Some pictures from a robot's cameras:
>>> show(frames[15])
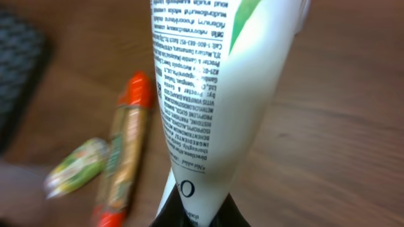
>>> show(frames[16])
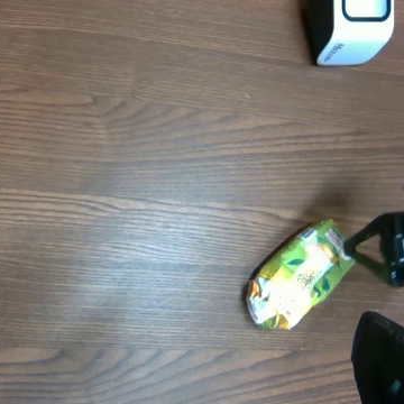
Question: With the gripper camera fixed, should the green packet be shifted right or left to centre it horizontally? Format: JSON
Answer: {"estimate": "left"}

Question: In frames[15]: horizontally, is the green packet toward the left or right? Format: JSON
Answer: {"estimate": "left"}

